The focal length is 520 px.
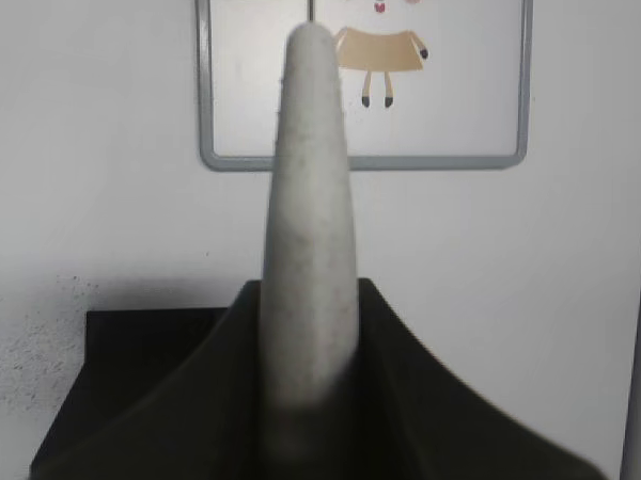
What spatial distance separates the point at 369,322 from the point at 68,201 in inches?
10.54

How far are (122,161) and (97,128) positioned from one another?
0.023 meters

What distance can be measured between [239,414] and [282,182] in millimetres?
42

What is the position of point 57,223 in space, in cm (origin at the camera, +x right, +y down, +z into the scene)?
(-15.6, -1.0, 31.0)

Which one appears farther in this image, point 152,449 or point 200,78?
point 200,78

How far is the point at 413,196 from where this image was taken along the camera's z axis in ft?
1.165

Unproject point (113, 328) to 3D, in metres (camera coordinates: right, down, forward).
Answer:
(-0.125, 0.053, 0.321)

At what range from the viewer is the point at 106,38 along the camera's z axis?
0.303 meters

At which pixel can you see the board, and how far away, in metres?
(239,84), 0.317 metres

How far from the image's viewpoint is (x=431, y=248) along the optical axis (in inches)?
14.27

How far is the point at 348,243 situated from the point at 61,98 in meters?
0.270

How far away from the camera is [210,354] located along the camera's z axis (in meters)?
0.088

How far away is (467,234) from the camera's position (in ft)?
1.202

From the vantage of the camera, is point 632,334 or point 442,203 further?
point 632,334

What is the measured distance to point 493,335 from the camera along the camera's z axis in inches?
14.97

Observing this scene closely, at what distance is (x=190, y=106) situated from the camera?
31.7cm

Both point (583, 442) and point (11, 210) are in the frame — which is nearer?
point (11, 210)

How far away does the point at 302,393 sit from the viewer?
0.087 m
